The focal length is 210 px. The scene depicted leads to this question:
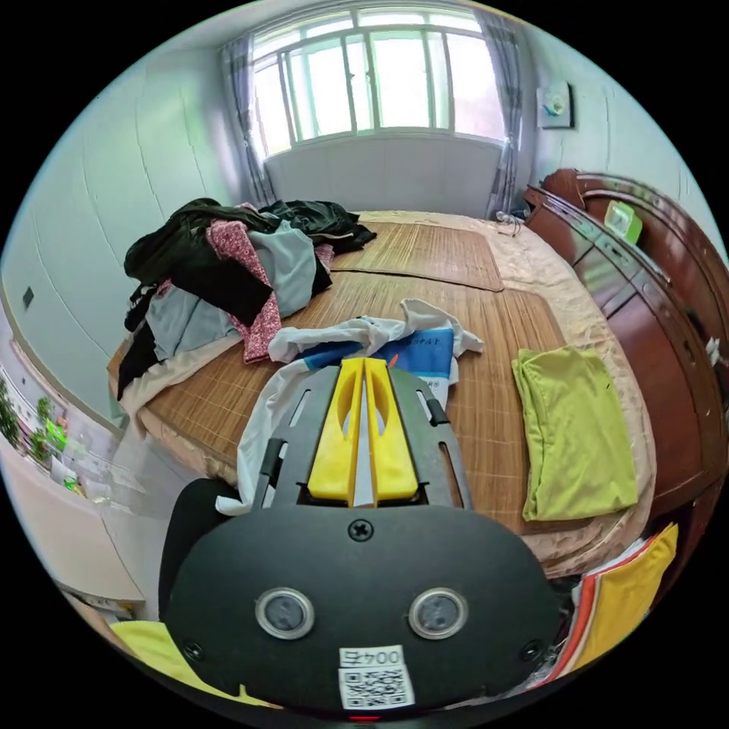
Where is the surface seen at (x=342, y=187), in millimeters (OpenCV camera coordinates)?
(-238, -1929, 1760)

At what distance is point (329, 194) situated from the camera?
1843 millimetres

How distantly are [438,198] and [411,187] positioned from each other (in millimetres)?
293

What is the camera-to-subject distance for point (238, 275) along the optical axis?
0.593 m

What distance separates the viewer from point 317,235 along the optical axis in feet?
2.667

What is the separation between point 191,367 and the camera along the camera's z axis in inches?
23.33

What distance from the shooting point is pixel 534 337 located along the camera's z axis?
554 millimetres

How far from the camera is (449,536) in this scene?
4.2 cm

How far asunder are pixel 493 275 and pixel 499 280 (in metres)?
0.044

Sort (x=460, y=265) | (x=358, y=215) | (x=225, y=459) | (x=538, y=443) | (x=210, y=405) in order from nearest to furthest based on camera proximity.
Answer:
(x=538, y=443) < (x=225, y=459) < (x=210, y=405) < (x=460, y=265) < (x=358, y=215)

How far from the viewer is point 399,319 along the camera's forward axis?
63.8 centimetres

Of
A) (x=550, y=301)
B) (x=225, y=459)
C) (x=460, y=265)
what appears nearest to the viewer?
(x=225, y=459)

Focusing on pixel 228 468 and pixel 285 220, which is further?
pixel 285 220

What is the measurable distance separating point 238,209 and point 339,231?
1.554ft

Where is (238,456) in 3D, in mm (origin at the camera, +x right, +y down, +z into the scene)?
(-274, 185, 391)

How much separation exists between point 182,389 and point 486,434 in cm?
89.1

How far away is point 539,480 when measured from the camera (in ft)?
0.962

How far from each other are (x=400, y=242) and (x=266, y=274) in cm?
70.2

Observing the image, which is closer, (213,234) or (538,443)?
(538,443)

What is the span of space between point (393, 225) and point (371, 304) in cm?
83.7

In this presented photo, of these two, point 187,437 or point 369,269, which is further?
point 369,269

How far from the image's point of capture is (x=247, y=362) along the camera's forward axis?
1.908ft

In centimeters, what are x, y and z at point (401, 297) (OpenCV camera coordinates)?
(12.5, -25.2, 70.5)
